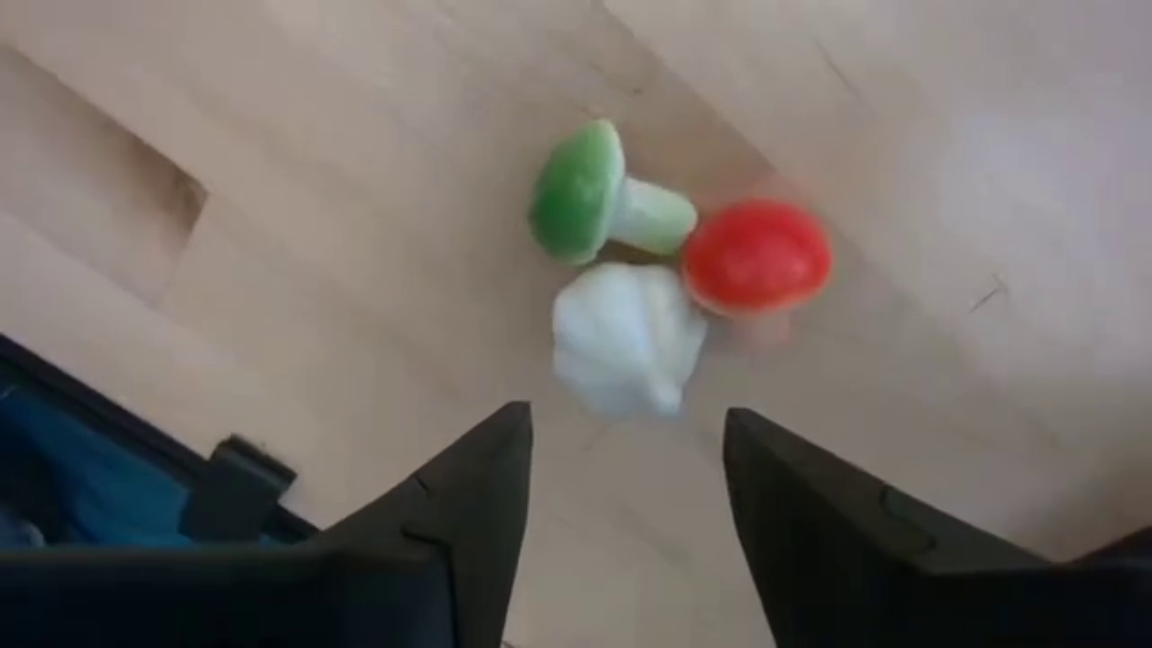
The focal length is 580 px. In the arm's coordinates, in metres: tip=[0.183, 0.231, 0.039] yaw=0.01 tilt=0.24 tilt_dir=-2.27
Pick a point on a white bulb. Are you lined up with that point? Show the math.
White bulb: pixel (623, 337)
Spot straight below the gripper: (639, 379)
Error right in the picture ≈ -0.004 m
Error up in the picture ≈ 0.009 m
Picture right, in the arm's axes = (cos(yaw), sin(yaw)) = (cos(0.01), sin(0.01)) = (1.000, 0.010)
Picture up, in the arm's axes = (-sin(yaw), cos(yaw)) = (-0.010, 1.000)
Move = error right × picture right + error up × picture up = -0.004 × (1.000, 0.010) + 0.009 × (-0.010, 1.000) = (-0.004, 0.009) m
Goal = tip + move = (0.183, 0.231) + (-0.004, 0.009) = (0.179, 0.240) m
Length of the move = √((-0.004)² + 0.009²) = 0.010 m
Lined up (within 0.02 m)? 0.010 < 0.02, so yes
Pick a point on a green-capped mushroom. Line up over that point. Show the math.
Green-capped mushroom: pixel (603, 198)
Spot straight below the gripper: (639, 379)
Error right in the picture ≈ -0.010 m
Error up in the picture ≈ 0.035 m
Picture right, in the arm's axes = (cos(yaw), sin(yaw)) = (cos(0.01), sin(0.01)) = (1.000, 0.010)
Picture up, in the arm's axes = (-sin(yaw), cos(yaw)) = (-0.010, 1.000)
Move = error right × picture right + error up × picture up = -0.010 × (1.000, 0.010) + 0.035 × (-0.010, 1.000) = (-0.010, 0.035) m
Goal = tip + move = (0.183, 0.231) + (-0.010, 0.035) = (0.173, 0.266) m
Length of the move = √((-0.010)² + 0.035²) = 0.036 m
Lined up to begin with (within 0.02 m)? 0.036 ≥ 0.02, so no
